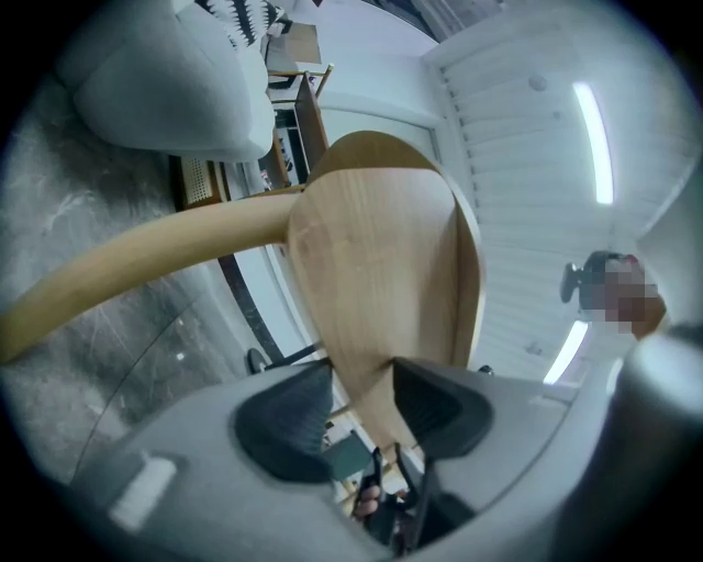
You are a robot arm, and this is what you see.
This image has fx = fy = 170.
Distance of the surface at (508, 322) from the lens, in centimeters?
Maybe 214.9 cm.

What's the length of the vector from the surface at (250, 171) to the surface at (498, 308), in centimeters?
Roughly 349.1 cm in a straight line.

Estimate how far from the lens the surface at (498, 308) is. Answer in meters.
It's about 2.262 m away.

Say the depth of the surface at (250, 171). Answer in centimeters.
Around 80.2 cm.

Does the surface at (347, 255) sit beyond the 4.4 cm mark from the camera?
yep

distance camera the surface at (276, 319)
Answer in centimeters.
I'd estimate 104.8 cm.

